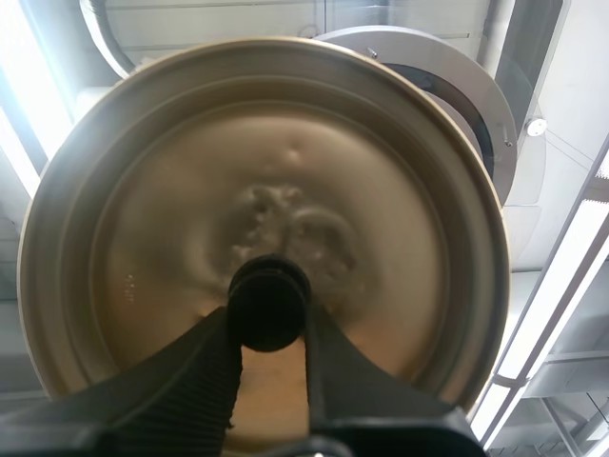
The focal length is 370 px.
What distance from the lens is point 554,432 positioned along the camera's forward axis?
3470mm

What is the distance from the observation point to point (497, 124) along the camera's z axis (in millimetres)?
1103

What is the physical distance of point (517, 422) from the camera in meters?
3.348

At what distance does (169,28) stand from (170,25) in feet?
0.037

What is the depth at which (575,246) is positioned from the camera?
1.279 meters

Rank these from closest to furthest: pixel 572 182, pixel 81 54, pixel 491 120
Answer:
pixel 491 120, pixel 81 54, pixel 572 182

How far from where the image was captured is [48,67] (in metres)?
1.218

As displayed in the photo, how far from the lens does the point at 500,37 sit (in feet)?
4.356

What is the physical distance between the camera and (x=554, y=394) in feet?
7.416

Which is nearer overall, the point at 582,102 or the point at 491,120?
the point at 491,120

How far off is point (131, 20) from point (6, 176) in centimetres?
88.1

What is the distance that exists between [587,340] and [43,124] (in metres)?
2.671

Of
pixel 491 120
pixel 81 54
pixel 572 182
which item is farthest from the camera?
pixel 572 182

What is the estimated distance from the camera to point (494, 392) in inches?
74.41

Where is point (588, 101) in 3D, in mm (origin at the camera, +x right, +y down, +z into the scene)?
(1119, -510, 1479)

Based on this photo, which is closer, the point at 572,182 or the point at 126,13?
the point at 126,13

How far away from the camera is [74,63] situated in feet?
4.385

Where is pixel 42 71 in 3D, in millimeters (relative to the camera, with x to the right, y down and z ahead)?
(-878, -509, 1196)

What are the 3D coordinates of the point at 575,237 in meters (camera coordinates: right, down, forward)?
(0.910, 0.035, 1.264)

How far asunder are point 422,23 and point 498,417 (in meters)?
2.018

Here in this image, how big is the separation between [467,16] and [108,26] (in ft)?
4.235

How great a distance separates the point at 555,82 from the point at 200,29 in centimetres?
137.2
